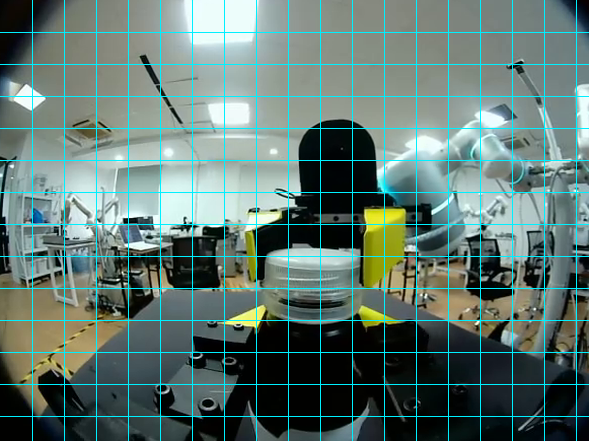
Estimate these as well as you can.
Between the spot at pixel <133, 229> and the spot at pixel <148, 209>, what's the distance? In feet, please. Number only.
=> 7.4
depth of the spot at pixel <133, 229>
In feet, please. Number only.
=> 6.0
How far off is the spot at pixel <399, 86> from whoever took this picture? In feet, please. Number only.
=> 5.5
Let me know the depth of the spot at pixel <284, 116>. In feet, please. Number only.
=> 8.1
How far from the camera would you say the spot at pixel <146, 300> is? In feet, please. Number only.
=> 7.0
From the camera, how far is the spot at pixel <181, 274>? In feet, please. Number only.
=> 5.7
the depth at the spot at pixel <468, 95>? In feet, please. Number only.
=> 4.7
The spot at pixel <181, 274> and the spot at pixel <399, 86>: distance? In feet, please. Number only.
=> 9.1
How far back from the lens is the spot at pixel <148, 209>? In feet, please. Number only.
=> 12.1
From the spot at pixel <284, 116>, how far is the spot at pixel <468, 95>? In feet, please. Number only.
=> 7.3
